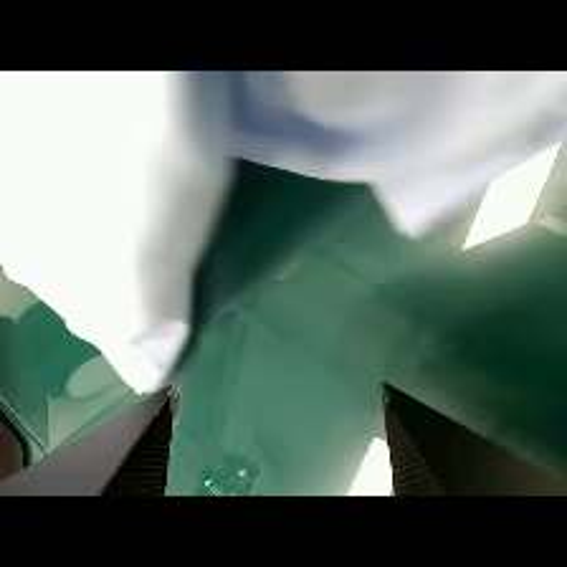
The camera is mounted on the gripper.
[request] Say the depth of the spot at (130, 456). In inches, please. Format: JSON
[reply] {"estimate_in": 5.1}
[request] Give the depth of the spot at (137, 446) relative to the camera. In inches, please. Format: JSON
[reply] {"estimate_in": 5.3}
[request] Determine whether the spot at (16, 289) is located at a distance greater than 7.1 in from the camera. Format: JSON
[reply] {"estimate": true}
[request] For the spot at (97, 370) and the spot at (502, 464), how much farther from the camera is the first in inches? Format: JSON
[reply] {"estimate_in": 7.4}
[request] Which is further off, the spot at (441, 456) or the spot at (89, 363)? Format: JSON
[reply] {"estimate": "spot at (89, 363)"}
